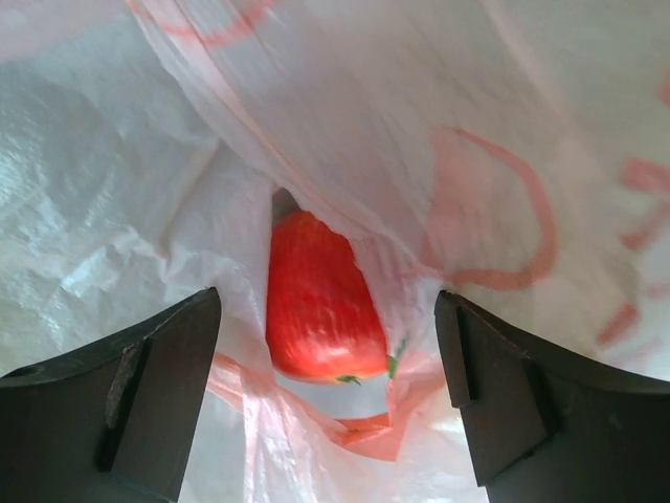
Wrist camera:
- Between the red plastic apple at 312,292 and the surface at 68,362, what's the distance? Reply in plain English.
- ~8.2 cm
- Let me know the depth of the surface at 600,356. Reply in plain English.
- 17.1 cm or so.
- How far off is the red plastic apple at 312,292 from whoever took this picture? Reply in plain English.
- The depth is 14.9 cm.
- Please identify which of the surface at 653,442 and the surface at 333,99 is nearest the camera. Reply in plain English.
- The surface at 653,442 is closest.
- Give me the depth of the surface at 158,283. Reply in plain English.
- It's 14.1 cm away.
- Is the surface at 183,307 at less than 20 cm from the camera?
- Yes
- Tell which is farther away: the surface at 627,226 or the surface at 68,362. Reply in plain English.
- The surface at 627,226 is farther.
